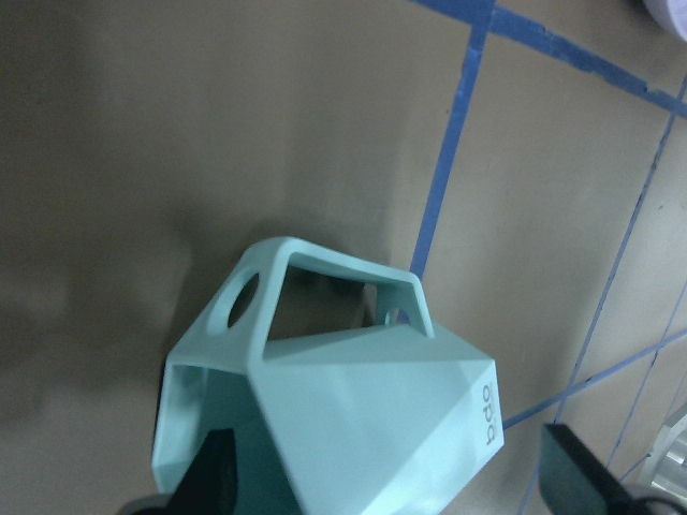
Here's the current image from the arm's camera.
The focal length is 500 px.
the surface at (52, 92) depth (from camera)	0.11 meters
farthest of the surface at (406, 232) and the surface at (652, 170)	the surface at (652, 170)
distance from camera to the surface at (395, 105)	0.18 meters
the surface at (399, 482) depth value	0.13 meters
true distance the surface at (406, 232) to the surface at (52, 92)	0.14 meters
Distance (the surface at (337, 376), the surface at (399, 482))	0.03 meters
